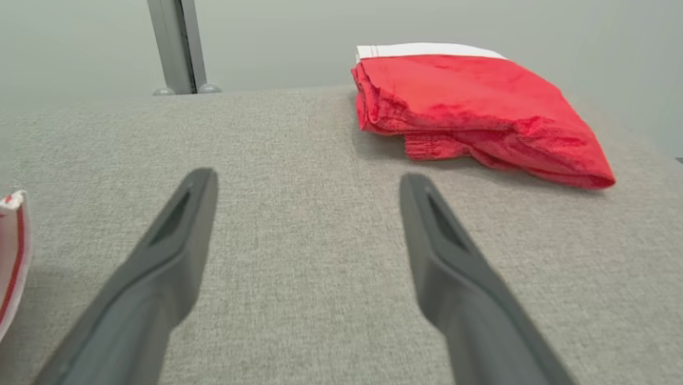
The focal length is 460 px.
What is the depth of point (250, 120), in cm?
37.1
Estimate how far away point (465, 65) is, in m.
0.38
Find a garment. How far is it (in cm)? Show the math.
Position in the image: (449, 95)
Edges: (359, 89), (589, 127)
Size in the image = sqrt((589 - 359)^2 + (127 - 89)^2) = 233 px
True size ≈ 14.6 cm
Distance from the camera = focal length * true size / size in the image = 460 * 14.6 / 233 = 28.8 cm
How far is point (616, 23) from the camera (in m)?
0.67
